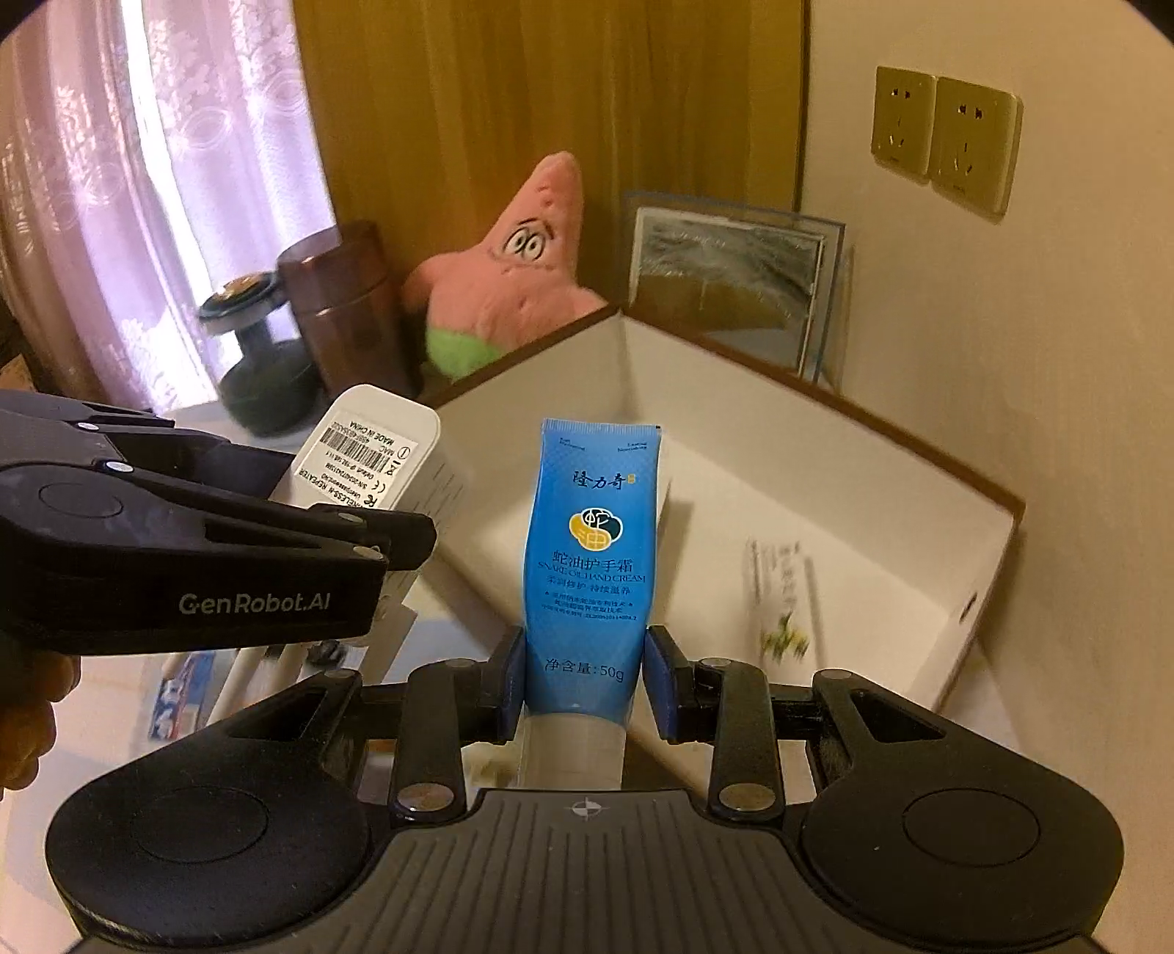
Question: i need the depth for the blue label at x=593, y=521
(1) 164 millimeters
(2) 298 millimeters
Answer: 1

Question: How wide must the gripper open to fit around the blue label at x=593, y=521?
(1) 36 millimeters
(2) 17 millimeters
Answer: 1

